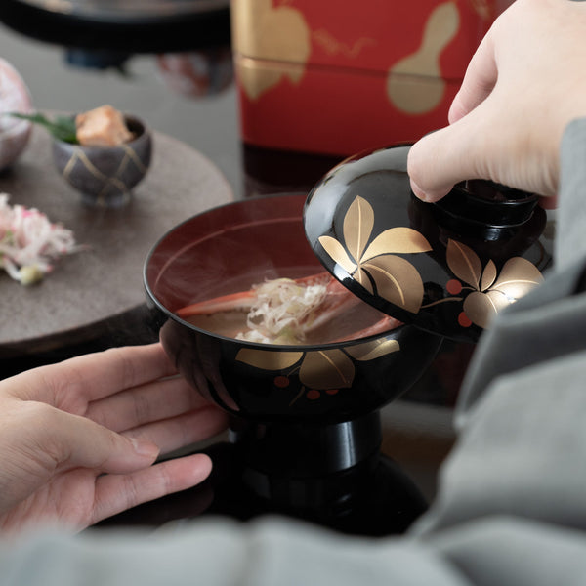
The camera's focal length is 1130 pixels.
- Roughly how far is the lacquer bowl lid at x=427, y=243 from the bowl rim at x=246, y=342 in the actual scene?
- About 8.3 centimeters, straight-line.
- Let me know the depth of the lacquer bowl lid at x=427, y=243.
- It's about 45.4 centimeters away.
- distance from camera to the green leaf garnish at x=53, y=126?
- 69.1 centimeters, roughly.
